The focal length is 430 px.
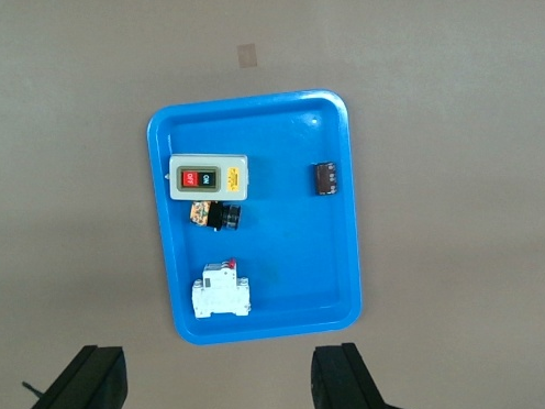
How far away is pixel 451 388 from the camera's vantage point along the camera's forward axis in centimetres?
66.8

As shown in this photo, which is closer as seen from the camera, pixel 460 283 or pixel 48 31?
pixel 48 31

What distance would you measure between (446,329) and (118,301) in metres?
0.49

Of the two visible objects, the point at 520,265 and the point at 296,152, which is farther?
the point at 520,265

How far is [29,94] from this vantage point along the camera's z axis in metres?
0.56

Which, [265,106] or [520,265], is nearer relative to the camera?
[265,106]

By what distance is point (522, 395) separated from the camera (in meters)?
0.68

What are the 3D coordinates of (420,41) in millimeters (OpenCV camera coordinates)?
(197, -218, 581)

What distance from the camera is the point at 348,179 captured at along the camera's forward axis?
57.5 cm

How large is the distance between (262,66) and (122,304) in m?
0.39

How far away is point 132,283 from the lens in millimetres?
606

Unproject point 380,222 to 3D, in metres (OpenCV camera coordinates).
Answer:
(0.153, 0.026, 0.618)

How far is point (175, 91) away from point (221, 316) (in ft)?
1.06

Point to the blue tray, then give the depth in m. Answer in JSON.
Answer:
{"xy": [332, 269], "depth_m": 0.623}

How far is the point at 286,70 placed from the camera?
0.57 meters

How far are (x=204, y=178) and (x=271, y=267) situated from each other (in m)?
0.17

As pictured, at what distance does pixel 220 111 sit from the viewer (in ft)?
1.83

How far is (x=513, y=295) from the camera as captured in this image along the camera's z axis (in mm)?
649
